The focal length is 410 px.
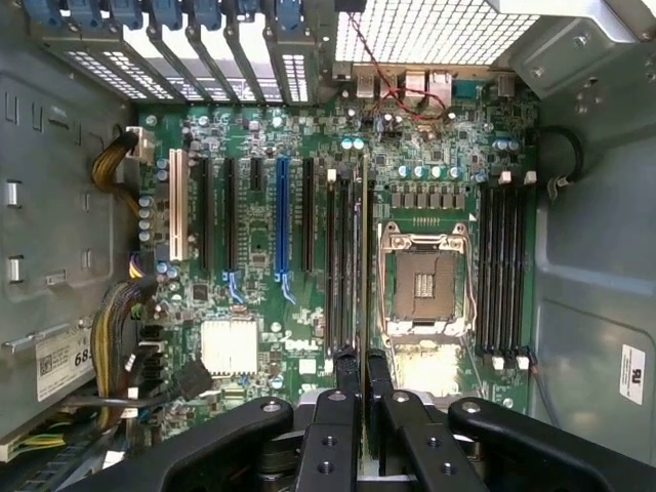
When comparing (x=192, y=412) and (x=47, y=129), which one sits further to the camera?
(x=192, y=412)

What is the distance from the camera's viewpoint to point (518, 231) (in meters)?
0.327

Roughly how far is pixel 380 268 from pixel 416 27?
0.570 ft

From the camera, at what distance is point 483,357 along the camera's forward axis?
1.048 feet

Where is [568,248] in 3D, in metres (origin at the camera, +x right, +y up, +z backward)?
(0.175, 0.001, -0.291)

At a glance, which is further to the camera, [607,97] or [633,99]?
[607,97]

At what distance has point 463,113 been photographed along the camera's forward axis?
32.5 centimetres

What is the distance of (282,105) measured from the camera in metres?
0.322

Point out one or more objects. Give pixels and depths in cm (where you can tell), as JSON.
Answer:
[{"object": "ram", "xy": [365, 255]}, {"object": "socket", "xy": [425, 288], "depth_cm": 33.0}]

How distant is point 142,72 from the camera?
0.840 feet

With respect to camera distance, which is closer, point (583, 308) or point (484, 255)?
point (583, 308)

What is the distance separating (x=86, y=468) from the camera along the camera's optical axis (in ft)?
0.894

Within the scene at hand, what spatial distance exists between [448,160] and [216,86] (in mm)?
187

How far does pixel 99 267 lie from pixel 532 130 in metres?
0.345

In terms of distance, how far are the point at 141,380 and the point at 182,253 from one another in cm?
10.8

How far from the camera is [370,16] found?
0.207m

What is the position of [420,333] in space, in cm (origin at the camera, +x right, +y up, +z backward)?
(7.6, -6.8, -32.9)

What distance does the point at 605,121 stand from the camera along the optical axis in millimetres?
248
